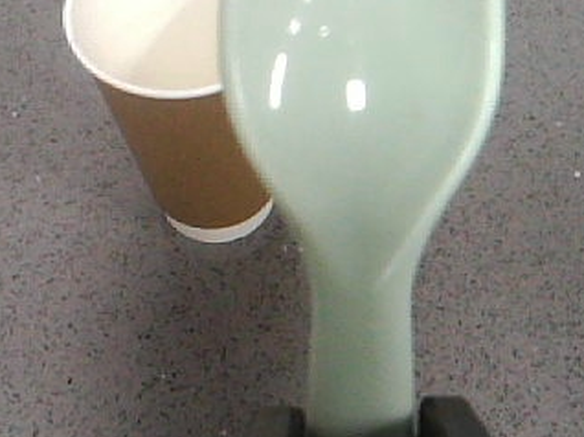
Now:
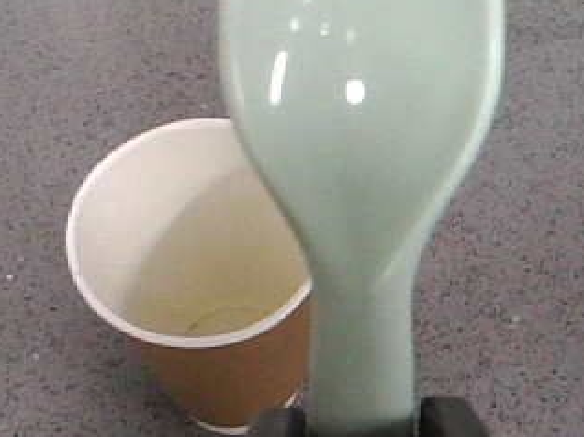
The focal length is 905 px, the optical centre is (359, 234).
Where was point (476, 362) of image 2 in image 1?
hidden
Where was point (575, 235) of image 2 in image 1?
[525, 86]
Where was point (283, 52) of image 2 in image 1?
moved
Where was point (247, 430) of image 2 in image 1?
[225, 237]
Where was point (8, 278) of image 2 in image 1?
[13, 114]
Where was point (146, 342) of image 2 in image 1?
[131, 99]
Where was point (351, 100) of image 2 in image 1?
moved
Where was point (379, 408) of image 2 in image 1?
moved
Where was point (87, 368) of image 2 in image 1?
[83, 188]
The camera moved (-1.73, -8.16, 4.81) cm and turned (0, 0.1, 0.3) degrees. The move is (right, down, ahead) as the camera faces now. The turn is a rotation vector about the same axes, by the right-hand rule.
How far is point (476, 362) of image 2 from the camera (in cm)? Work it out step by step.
Match in image 1: hidden, so can't triangulate
Depth: about 40.8 cm
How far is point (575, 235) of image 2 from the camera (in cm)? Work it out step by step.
Match in image 1: (525, 86)
Lens distortion: small
Without the rotation = (525, 86) rotated by (0, -0.1, -0.3) degrees = (523, 85)
Disparity in y = 85 - 235 = -150 px
Pixels from centre = 85 - 234 = -149 px
Depth = (focal length * move down - pixels from centre * move ahead) / disparity = (905 * (-8.16) - (-149) * 4.81) / (-150) = (-7384.8 - (-716.69)) / (-150) = -6668.11 / (-150) = 44.5 cm
